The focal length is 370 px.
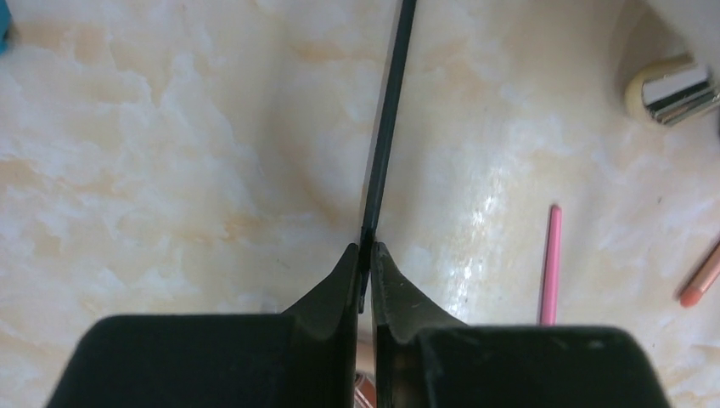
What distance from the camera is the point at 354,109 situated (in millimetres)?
138

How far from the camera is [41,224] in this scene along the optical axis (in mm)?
141

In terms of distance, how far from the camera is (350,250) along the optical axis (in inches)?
5.30

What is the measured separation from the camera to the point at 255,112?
136 mm

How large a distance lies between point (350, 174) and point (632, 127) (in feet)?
0.379

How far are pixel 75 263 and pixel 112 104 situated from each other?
66 millimetres

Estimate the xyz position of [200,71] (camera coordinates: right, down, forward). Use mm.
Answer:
(-60, -48, 132)

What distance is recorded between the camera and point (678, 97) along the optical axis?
14.1cm

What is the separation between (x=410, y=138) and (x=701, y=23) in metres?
0.119

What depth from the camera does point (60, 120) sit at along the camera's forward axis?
0.132 metres

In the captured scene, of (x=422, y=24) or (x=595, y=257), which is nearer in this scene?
(x=422, y=24)

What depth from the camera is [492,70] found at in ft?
0.453

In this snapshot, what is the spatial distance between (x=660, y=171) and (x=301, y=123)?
0.149 m

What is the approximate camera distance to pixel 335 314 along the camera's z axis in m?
0.079

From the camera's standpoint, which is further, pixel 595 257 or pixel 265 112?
pixel 595 257

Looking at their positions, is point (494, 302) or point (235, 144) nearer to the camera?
point (235, 144)

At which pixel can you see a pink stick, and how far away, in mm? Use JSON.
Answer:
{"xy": [549, 264], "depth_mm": 159}

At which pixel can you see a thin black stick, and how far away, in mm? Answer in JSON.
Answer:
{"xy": [385, 127], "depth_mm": 141}

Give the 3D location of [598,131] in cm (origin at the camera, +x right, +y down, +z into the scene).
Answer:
(9.4, -2.9, 14.6)
